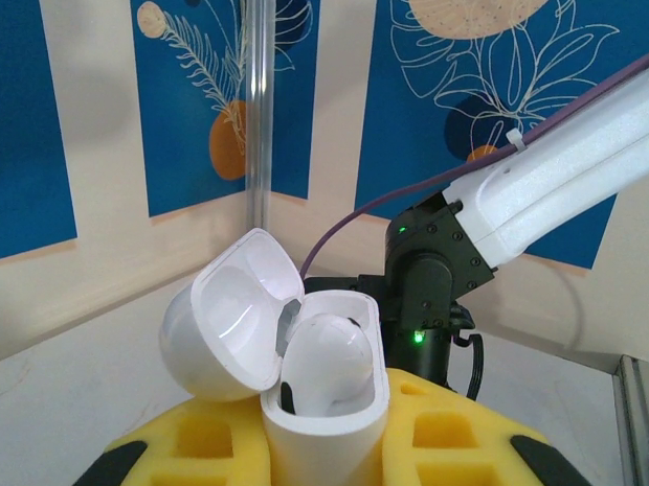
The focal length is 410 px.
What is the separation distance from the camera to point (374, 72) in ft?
2.398

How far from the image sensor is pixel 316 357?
0.067 metres

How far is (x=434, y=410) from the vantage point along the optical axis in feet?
0.226

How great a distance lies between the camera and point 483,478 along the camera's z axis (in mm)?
56

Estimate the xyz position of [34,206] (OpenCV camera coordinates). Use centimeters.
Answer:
(-38.9, -4.9, 54.3)

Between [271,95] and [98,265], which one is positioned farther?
[271,95]

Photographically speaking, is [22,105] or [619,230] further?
[619,230]

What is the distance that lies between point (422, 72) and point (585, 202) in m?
0.502

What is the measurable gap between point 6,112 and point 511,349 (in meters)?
0.766

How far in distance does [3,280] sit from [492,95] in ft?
2.459

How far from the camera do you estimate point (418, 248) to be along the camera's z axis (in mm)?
276

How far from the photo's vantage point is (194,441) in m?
0.068

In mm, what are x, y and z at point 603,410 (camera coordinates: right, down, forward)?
(361, 217, 530)

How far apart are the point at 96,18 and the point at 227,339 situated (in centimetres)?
65.5

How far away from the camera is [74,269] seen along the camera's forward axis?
2.011ft

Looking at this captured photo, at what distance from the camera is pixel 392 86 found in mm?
721

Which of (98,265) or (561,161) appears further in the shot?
(98,265)
